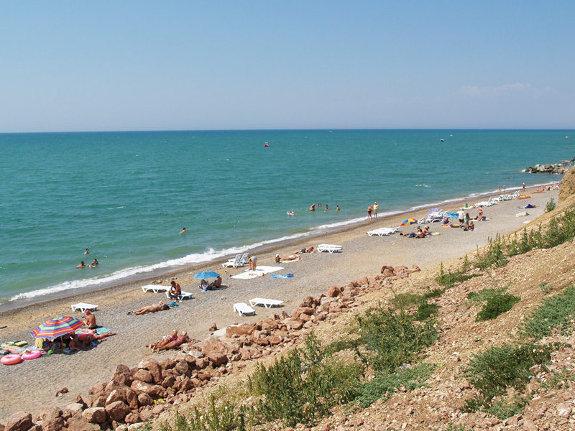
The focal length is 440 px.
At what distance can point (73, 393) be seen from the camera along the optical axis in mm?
13195

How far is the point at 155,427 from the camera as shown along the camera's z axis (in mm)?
9844

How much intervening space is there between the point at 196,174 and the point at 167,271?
5036 centimetres

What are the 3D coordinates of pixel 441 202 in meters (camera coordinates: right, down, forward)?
(17.18, -1.40, 49.31)

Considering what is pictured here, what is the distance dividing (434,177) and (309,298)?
5895 cm

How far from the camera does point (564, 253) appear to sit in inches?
436

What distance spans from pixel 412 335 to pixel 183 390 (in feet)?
19.6

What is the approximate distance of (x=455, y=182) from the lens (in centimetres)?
6481

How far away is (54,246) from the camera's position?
109ft

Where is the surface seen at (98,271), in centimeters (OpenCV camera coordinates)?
(-1222, 360, 2856)

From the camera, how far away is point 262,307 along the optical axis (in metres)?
19.4

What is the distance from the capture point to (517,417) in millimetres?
6152

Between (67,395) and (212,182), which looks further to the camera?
(212,182)

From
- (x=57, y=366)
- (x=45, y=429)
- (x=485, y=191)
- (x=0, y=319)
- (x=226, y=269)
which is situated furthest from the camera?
(x=485, y=191)

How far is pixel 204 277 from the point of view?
22.5 metres

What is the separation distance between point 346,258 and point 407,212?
19.0 m

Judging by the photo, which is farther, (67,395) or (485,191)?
(485,191)

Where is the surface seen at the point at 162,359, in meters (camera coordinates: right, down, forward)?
(-4.15, 4.77, 14.65)

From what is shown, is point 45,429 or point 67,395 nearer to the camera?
point 45,429

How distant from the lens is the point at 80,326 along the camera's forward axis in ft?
56.7

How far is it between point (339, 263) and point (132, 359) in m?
13.9

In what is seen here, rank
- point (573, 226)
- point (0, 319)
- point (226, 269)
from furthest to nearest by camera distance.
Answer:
point (226, 269)
point (0, 319)
point (573, 226)

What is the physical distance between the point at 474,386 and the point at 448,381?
1.86 ft
